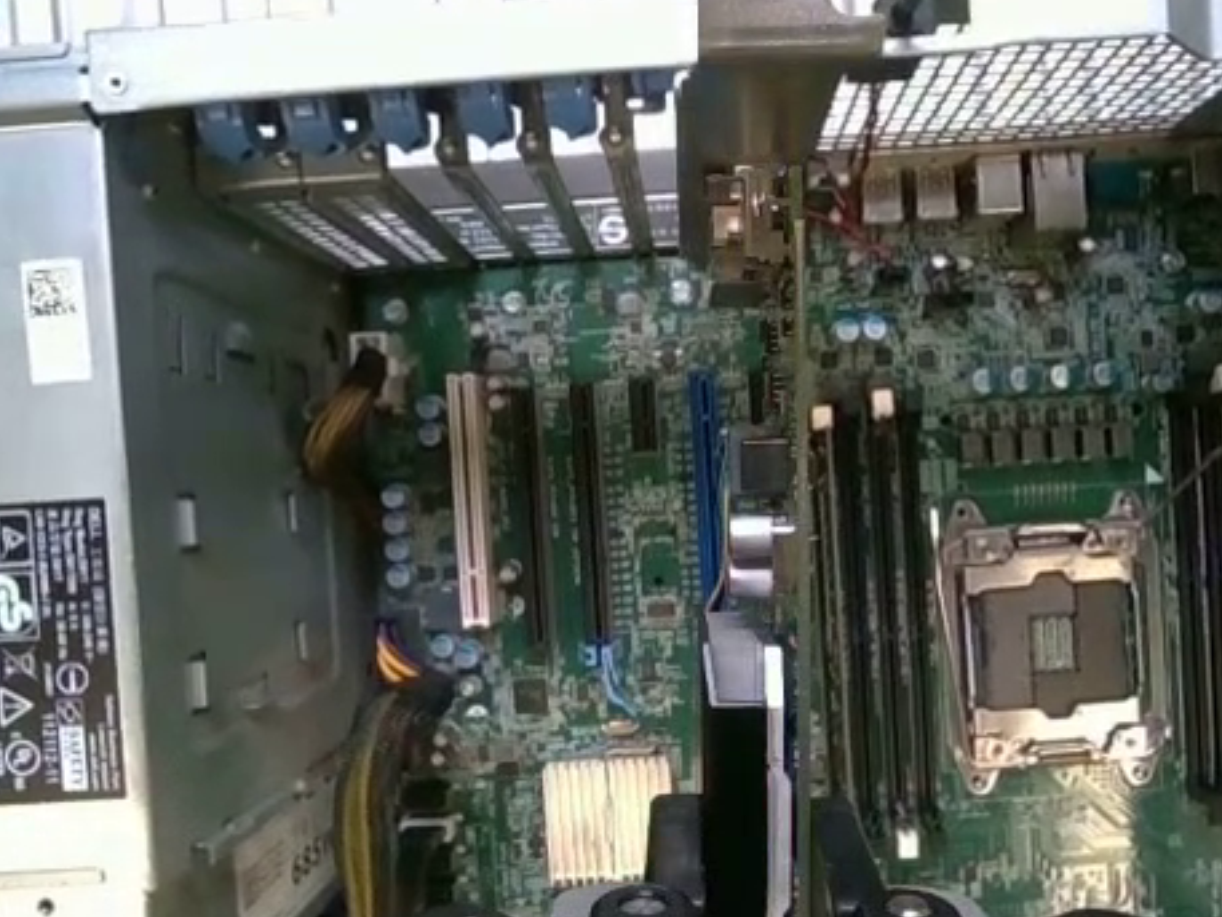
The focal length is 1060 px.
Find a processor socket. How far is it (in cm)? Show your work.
Location: (1041, 600)
Edges: (1039, 526), (1061, 763)
Size in the image = √((1061 − 1039)² + (763 − 526)²) = 238 px
Actual size ≈ 8.2 cm
Depth = focal length × actual size ÷ size in the image = 1060 × 8.2 ÷ 238 = 36.5 cm
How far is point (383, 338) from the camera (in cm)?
35.0
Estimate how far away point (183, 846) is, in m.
0.24
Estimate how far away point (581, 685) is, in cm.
36.7
